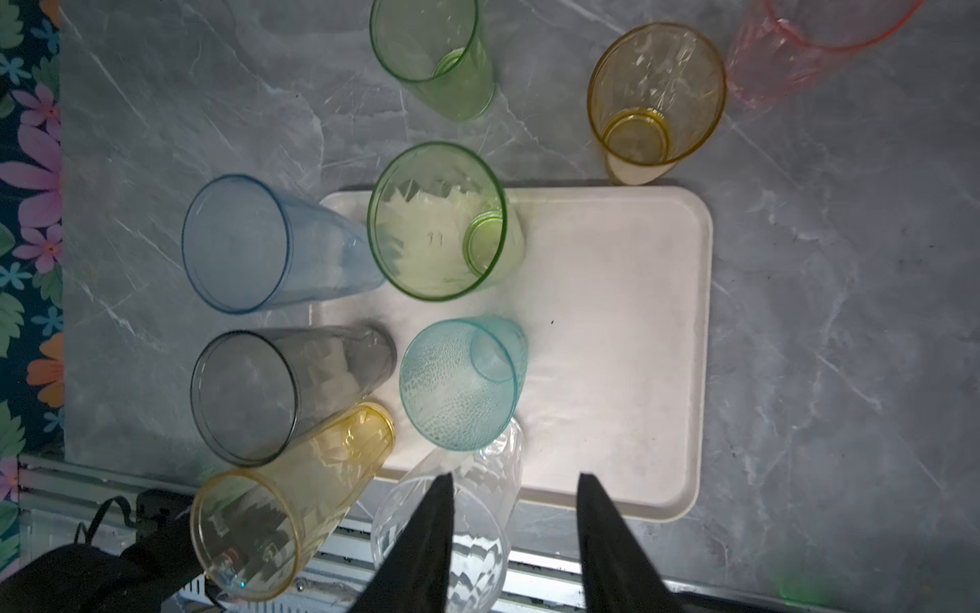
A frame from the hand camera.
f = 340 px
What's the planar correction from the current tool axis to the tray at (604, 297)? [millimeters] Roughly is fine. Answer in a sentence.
It's 87 mm right and 53 mm down.
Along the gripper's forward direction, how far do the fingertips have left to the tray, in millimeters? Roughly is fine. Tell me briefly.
Approximately 215 mm.
